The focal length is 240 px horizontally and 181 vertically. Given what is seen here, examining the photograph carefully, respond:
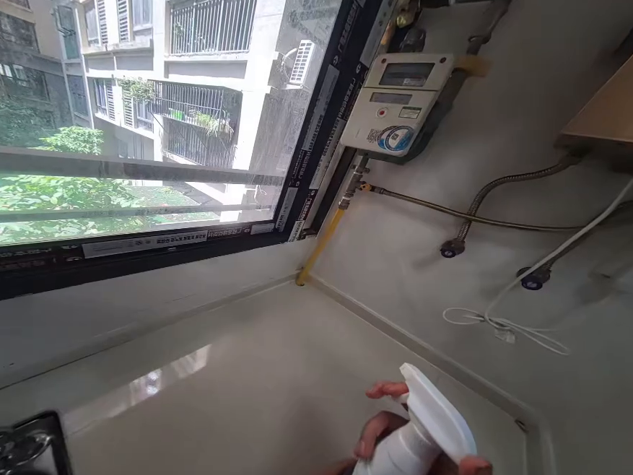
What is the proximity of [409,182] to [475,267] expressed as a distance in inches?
12.67

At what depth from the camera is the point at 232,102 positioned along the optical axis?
4148 millimetres

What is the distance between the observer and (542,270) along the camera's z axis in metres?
0.503

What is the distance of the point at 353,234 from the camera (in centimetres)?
76.4

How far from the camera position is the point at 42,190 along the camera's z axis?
4143mm

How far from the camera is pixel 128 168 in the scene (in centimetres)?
36.8

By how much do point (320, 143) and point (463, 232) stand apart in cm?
44.3

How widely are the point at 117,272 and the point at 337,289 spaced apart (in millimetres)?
611

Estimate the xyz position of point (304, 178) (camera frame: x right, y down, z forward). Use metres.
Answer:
(-0.035, -0.212, 0.646)

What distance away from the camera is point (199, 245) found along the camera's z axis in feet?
1.822

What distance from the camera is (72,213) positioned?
4647 millimetres

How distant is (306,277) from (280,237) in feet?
0.896

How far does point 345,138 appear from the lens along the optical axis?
511 millimetres

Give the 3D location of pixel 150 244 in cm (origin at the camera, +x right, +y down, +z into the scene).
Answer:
(-34.1, 1.8, 46.6)

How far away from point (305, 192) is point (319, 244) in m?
0.274

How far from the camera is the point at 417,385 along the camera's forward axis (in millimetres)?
231

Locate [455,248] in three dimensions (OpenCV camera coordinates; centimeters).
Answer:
(32.8, 3.6, 57.8)
